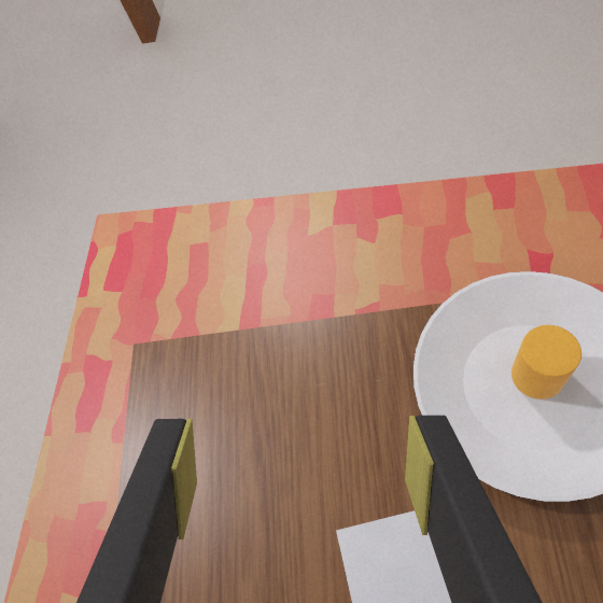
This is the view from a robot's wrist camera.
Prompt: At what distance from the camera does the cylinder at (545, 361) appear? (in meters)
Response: 0.362 m

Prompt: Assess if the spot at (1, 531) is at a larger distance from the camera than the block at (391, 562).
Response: yes

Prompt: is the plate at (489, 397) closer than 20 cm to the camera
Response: no

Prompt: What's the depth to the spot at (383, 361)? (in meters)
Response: 0.441 m

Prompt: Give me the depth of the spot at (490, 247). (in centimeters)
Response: 47.0 cm

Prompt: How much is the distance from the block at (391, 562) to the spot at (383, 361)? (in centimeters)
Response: 15.4 cm

